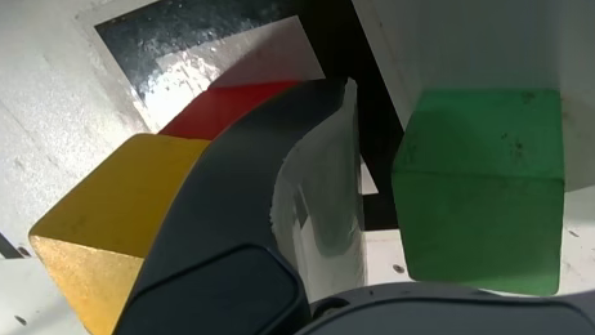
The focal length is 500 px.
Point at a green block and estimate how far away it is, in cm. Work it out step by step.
Location: (478, 164)
Edge pixels: (394, 192), (563, 192)
Apparent size = 563 − 394 = 169 px
True size ≈ 3.8 cm
Distance = focal length × true size / apparent size = 500 × 3.8 / 169 = 11.2 cm
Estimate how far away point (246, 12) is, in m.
0.156
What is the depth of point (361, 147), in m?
0.172
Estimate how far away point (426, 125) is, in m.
0.134
